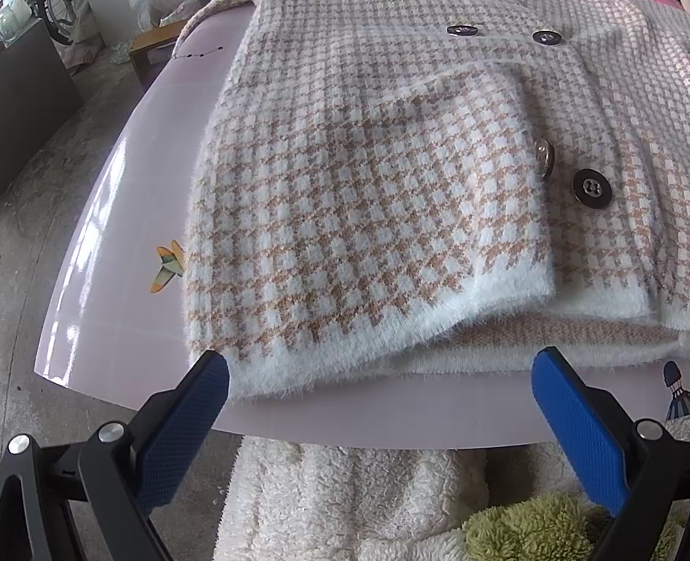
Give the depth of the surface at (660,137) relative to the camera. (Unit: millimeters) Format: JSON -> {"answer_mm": 208}
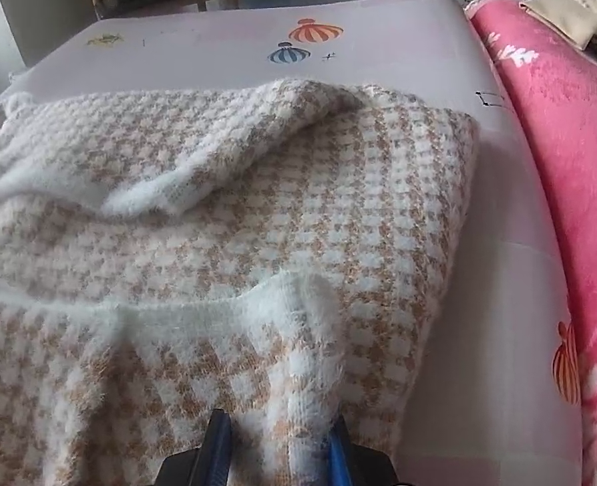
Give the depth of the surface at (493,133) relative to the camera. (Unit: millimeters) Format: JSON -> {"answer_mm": 243}
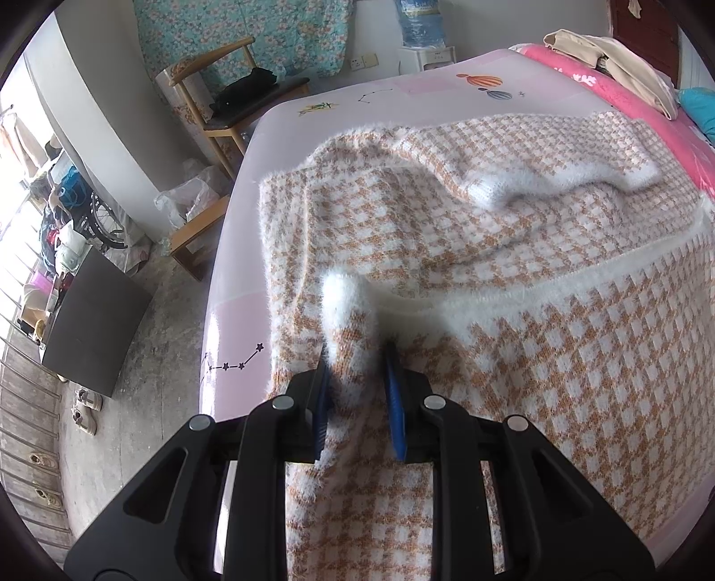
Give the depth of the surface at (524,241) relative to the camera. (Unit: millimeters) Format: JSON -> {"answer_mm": 132}
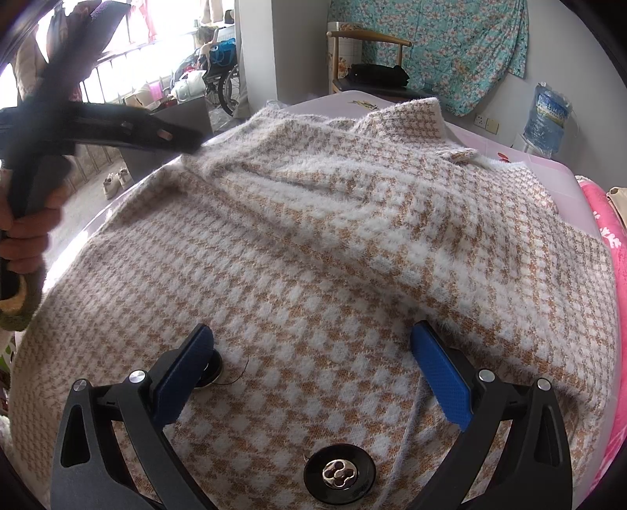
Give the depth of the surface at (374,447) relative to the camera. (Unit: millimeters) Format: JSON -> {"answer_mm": 71}
